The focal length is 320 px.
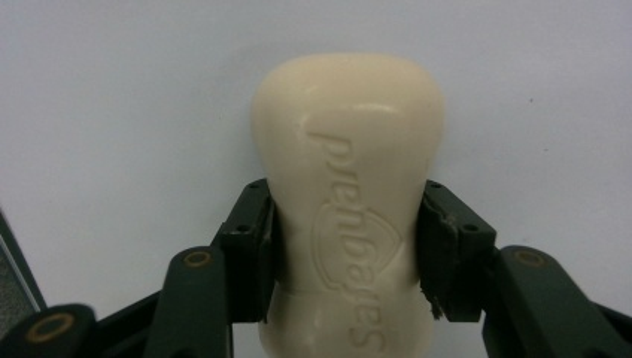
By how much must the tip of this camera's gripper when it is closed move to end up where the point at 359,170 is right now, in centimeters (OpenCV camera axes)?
(0.1, -0.9, -3.5)

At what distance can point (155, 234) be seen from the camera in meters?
0.114

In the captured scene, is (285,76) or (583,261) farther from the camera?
(583,261)

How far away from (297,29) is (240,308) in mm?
83

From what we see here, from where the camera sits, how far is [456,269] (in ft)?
0.235

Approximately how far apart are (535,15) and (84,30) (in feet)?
0.469

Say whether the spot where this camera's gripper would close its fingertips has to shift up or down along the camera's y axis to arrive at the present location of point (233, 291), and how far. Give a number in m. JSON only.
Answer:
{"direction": "down", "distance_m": 0.018}

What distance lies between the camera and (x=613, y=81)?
105mm

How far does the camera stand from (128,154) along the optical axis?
0.356 ft

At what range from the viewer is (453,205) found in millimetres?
83

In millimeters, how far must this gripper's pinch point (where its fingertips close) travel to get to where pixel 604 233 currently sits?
94

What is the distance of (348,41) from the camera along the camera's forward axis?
103 millimetres

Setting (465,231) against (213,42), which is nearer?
(465,231)

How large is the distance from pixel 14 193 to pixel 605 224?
207 millimetres

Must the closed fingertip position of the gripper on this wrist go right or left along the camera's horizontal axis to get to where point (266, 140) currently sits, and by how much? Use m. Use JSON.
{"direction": "left", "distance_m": 0.022}

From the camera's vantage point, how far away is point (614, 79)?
0.344 feet

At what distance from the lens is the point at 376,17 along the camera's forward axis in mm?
101

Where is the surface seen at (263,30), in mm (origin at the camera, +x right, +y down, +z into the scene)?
(-17, -47, 102)

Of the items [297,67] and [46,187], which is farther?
[46,187]

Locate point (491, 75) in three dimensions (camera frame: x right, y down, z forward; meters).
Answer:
(0.057, -0.034, 0.105)

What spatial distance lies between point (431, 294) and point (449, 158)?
0.161 feet

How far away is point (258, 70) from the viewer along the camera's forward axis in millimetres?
105

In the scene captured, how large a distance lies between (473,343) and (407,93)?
0.093m

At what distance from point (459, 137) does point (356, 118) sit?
0.167ft

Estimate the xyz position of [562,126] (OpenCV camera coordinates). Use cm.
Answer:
(8.3, -1.8, 10.8)
